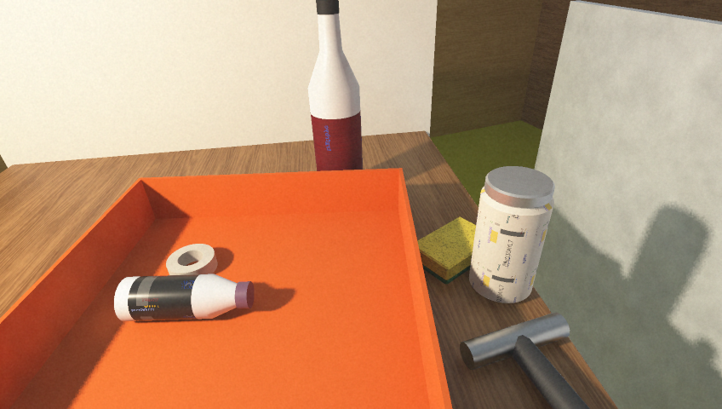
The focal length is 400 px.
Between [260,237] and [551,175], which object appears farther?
[551,175]

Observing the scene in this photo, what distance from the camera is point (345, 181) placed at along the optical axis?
0.60 metres

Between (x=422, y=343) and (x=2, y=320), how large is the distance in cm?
39.3

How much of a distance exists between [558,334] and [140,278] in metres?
0.45

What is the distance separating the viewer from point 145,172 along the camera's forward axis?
2.583 ft

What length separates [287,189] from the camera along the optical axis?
1.997 ft

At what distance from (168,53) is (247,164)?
0.26 meters

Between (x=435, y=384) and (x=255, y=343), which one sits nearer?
(x=435, y=384)

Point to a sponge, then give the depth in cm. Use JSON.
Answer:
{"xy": [448, 250], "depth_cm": 50.3}

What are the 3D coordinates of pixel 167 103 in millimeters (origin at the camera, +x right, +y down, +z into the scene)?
(-399, -208, 816)

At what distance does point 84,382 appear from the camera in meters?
0.39

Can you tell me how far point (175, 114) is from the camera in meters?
0.83

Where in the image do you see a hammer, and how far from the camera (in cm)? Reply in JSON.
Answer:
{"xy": [527, 356], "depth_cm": 37.1}

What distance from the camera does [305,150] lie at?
848 mm

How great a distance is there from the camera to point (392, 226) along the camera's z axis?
0.59m

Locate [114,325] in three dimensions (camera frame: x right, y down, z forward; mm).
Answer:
(-280, 137, 450)

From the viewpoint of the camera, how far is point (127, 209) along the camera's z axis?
56.1cm

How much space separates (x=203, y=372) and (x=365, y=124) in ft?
2.06

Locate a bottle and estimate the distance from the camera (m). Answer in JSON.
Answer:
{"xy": [334, 98], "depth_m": 0.554}
